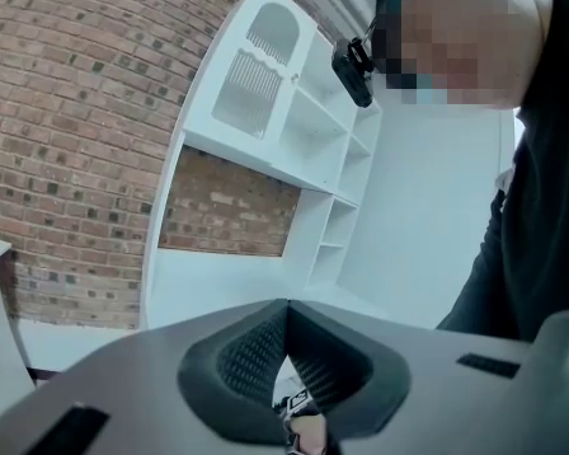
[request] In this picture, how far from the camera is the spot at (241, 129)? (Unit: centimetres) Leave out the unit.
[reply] 52.5
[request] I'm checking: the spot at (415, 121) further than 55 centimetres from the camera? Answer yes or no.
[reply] yes
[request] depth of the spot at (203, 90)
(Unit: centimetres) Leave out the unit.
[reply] 41.8
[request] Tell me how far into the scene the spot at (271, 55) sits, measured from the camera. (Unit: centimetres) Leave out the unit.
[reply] 50.5
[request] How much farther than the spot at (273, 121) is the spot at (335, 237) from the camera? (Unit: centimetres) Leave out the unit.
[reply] 59.6
